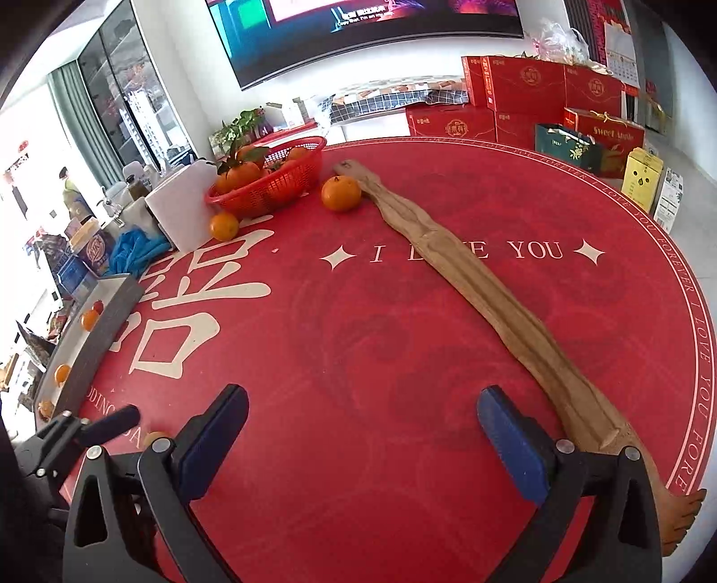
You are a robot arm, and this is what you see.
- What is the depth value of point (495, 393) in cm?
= 9.5
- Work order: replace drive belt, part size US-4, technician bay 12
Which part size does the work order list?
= US-4
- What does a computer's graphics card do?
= It processes and produces the images that are shown on the display.
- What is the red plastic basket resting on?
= The red tabletop
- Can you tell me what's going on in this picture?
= A gripper's dark jaws reach over a round red table holding a wooden back-scratcher, some oranges and a red basket, with red boxes and a large screen behind.
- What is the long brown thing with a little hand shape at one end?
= It is a wooden back-scratcher.
